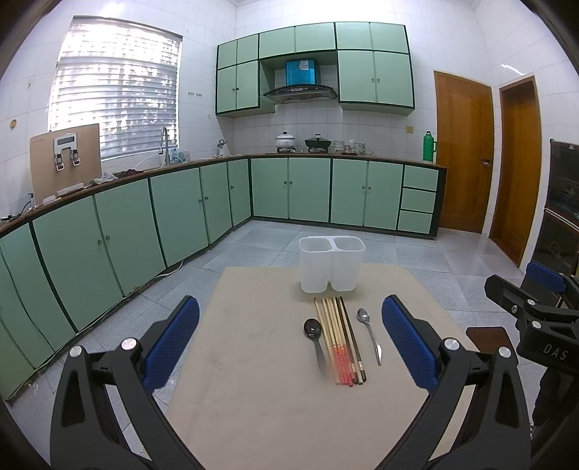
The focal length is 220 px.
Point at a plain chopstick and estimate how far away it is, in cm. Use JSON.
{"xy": [354, 343], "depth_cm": 36.2}
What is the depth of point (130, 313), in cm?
102.7
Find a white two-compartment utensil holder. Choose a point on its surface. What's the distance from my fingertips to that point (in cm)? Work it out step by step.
Where the fingertips would meet: pixel (291, 294), depth: about 13.1 cm
White two-compartment utensil holder: pixel (332, 260), depth: about 47.7 cm
Ahead = object depth - fingertip depth = 47.7 - 13.1 = 34.6 cm
Right of the fingertips: about 9.0 cm
Down from the fingertips: about 1.6 cm
Straight-line distance = sqrt(ahead^2 + right^2 + down^2) = sqrt(34.6^2 + 9.0^2 + 1.6^2) = 35.8 cm
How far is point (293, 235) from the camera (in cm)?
216.7
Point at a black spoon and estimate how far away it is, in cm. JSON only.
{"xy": [312, 328], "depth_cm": 40.5}
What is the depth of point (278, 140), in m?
2.36
